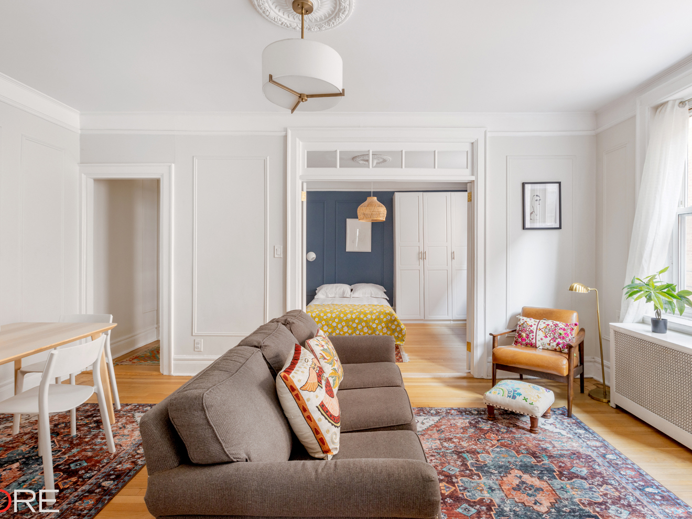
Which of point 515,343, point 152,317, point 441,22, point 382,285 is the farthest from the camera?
point 382,285

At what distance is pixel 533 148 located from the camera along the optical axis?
3.70m

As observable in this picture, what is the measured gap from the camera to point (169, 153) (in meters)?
3.86

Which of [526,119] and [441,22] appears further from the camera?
[526,119]

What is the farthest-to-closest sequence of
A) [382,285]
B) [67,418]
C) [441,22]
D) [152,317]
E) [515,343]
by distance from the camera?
[382,285] → [152,317] → [515,343] → [67,418] → [441,22]

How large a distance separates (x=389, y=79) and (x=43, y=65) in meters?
2.54

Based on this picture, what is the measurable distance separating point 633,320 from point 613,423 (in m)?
0.83

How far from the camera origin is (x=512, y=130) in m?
3.69

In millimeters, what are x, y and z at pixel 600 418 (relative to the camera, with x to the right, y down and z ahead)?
(1925, 1199, 2860)

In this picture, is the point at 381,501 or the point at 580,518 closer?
the point at 381,501

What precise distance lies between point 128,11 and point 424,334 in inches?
193

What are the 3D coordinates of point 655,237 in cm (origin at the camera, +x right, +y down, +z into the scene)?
(239, -17, 288)

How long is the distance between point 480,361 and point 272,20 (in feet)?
11.0

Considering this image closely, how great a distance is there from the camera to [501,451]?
7.80 ft

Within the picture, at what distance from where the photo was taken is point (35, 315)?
11.2 feet

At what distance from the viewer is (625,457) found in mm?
2311

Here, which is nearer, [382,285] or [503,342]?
[503,342]

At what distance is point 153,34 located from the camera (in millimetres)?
2401

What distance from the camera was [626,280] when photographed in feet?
10.2

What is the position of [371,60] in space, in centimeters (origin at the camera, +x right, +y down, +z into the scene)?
(18, -140, 268)

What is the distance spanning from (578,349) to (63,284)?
472 centimetres

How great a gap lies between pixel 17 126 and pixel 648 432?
5.30 m

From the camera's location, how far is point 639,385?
276 centimetres
